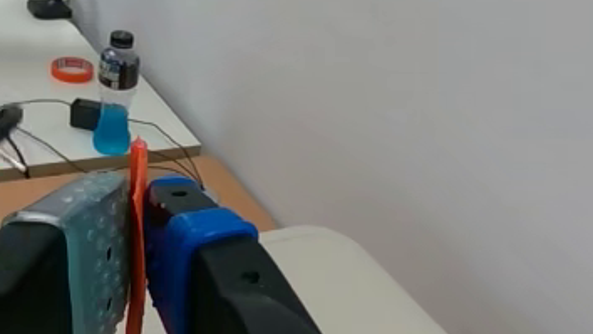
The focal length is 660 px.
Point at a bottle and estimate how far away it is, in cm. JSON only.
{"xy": [118, 71], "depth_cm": 110.0}
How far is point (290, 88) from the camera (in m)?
1.031
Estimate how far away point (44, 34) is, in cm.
156.3
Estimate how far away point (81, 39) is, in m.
1.568
